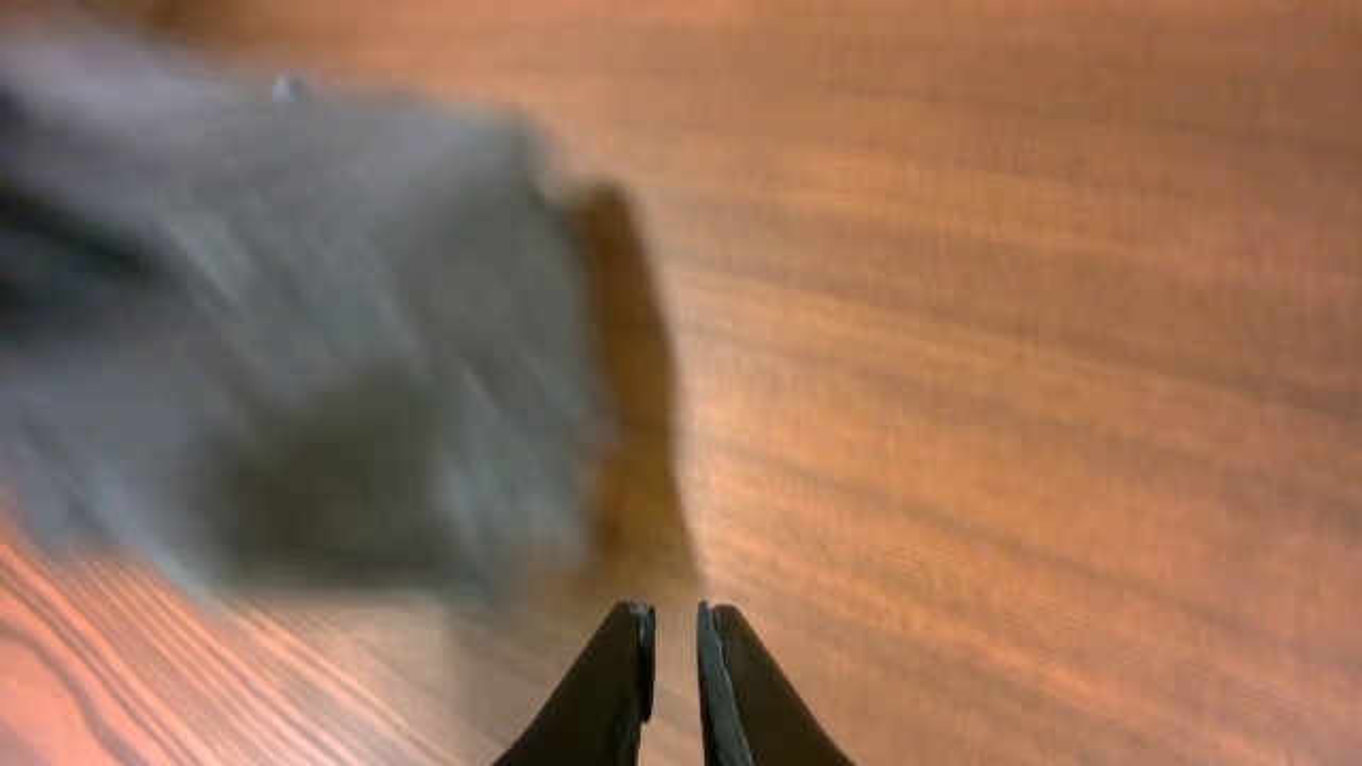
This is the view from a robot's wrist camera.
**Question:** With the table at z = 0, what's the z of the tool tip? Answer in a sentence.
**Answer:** The fingertips are 24.3cm off the table.

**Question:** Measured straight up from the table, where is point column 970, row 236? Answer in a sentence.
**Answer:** Point column 970, row 236 is 0.0cm above the table.

